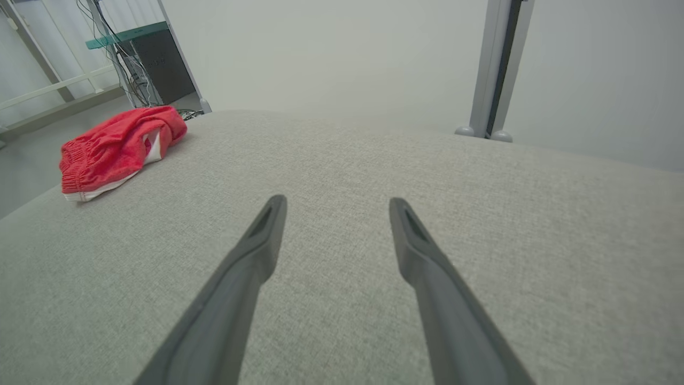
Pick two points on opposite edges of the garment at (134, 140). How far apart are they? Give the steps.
True size ≈ 15.6 cm
Edge pixels: (61, 182), (180, 115)
Size in pixels = √((180 - 61)² + (182 - 115)²) = 137 px
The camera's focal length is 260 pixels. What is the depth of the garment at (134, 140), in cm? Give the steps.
Depth = focal length × true size / size in pixels = 260 × 15.6 / 137 = 29.6 cm
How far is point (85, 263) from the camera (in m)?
0.209
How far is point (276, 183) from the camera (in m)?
0.258
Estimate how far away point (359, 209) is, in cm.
21.2
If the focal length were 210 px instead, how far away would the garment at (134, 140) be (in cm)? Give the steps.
Depth = focal length × true size / size in pixels = 210 × 15.6 / 137 = 23.9 cm
